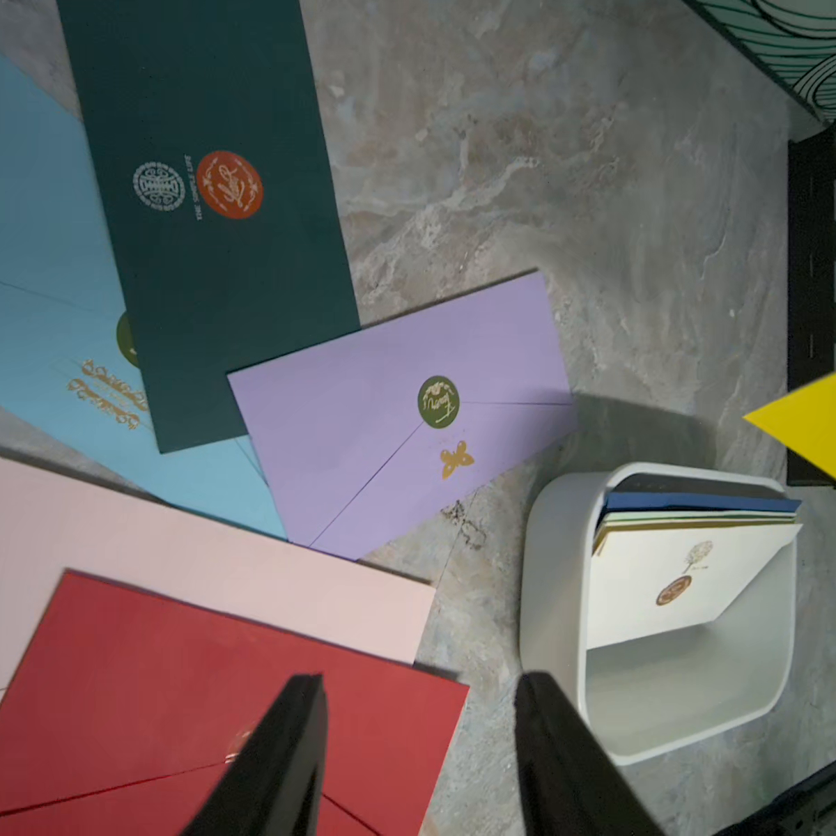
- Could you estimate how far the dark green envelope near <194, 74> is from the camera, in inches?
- 8.8 in
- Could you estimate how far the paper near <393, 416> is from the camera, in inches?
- 10.7 in
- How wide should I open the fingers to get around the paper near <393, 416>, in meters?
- 0.109 m
